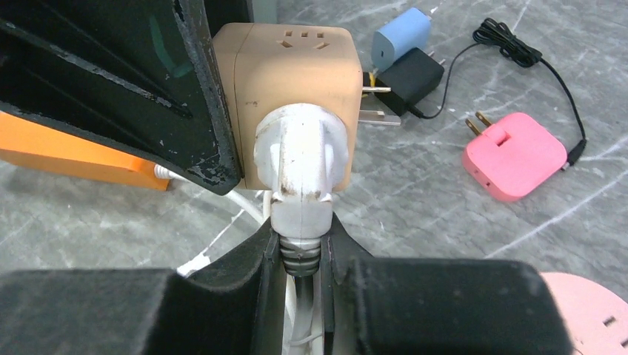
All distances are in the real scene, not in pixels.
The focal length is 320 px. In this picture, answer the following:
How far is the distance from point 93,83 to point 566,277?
262 mm

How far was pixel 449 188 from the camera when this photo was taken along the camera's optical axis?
0.257 meters

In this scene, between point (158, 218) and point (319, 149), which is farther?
point (158, 218)

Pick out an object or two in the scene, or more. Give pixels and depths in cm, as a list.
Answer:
- white plug [301, 159]: 9.8 cm
- pink adapter [514, 155]: 24.6 cm
- socket [296, 82]: 10.6 cm

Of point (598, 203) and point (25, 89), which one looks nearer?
point (25, 89)

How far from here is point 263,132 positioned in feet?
0.348

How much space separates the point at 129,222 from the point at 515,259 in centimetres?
30.8

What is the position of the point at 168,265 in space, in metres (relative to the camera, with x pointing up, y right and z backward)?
(-0.071, -0.120, -0.254)

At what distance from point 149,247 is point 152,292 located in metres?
0.263

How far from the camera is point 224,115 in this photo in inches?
4.05

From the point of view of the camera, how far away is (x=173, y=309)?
0.104 feet

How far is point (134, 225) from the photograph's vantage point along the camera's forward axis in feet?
0.882

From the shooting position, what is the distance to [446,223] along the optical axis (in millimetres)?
247

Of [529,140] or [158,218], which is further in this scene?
[158,218]

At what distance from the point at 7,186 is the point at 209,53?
0.330m

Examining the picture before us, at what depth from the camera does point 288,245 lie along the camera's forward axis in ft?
0.345

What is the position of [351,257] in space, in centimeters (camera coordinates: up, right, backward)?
(-2.2, 0.9, -8.8)

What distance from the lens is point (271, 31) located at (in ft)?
0.397
